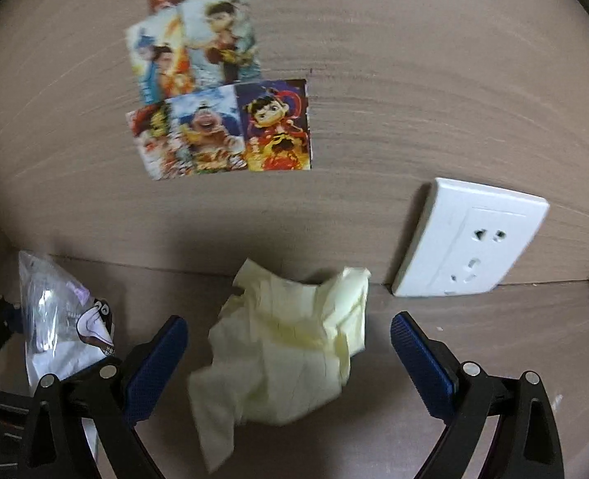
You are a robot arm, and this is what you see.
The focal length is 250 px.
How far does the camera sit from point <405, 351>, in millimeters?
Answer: 93
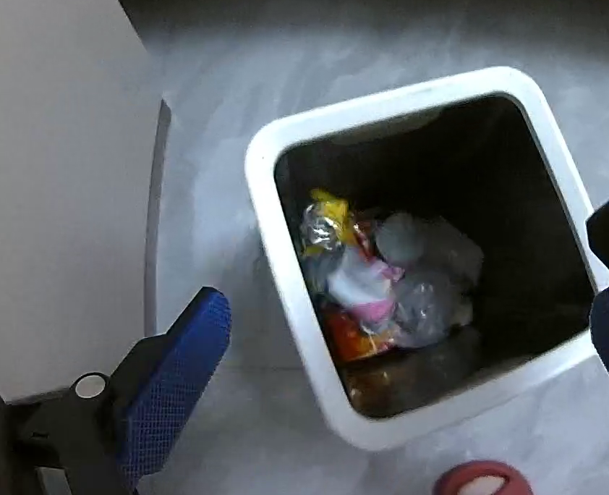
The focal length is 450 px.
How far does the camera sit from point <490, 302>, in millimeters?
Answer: 456
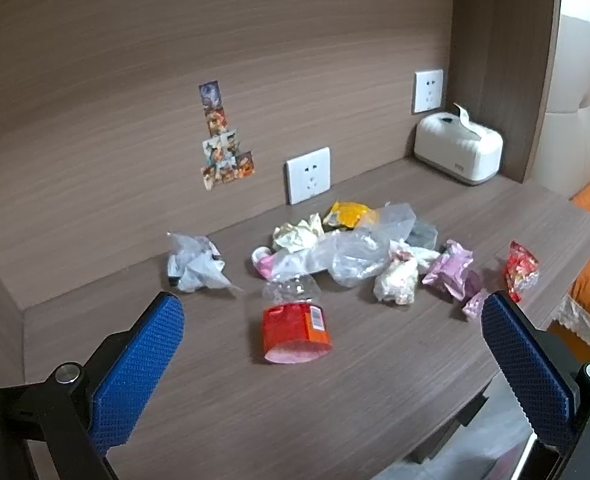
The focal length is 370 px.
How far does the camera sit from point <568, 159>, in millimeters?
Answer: 804
